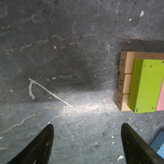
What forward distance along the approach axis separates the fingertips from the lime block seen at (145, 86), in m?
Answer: roughly 0.026 m
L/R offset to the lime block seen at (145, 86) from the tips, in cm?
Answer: 6.6 cm right
